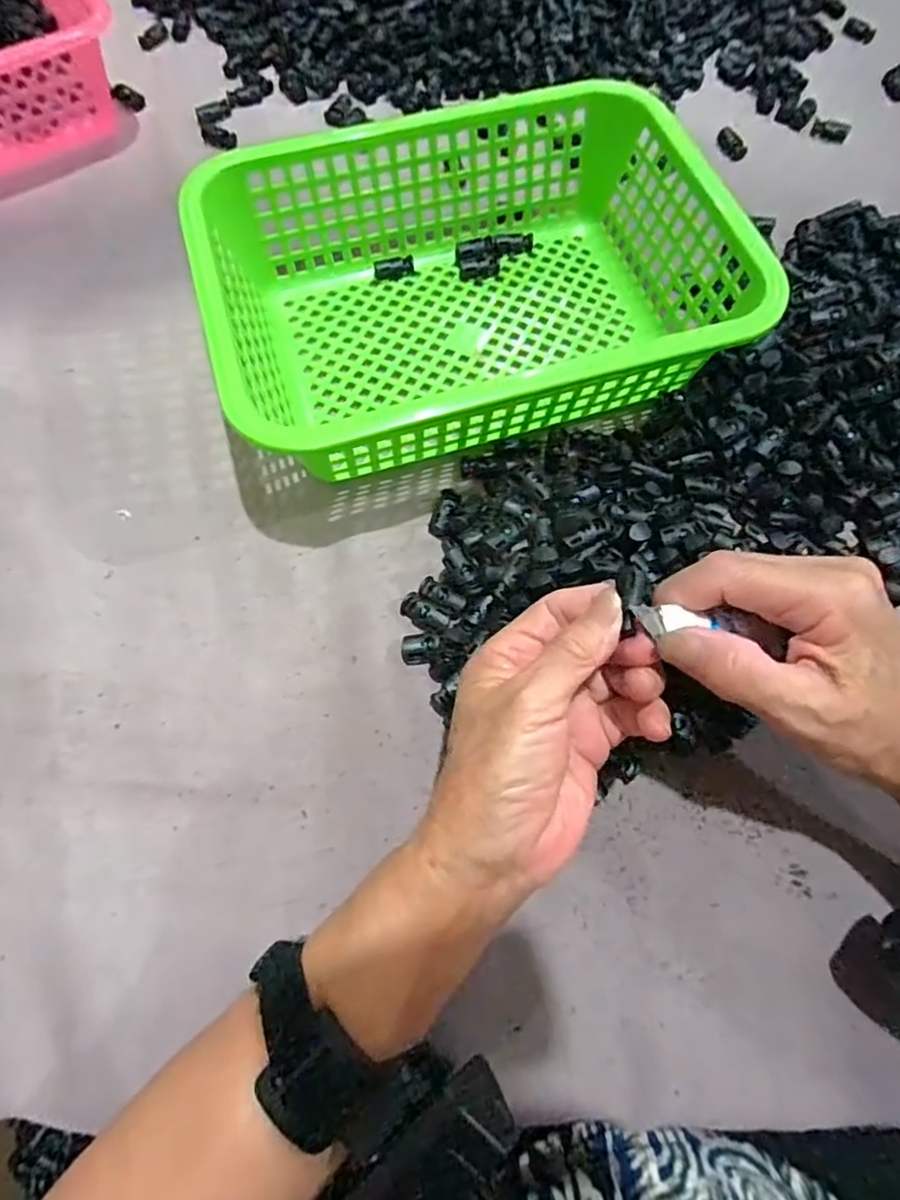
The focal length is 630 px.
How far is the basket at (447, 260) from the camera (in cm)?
37.5
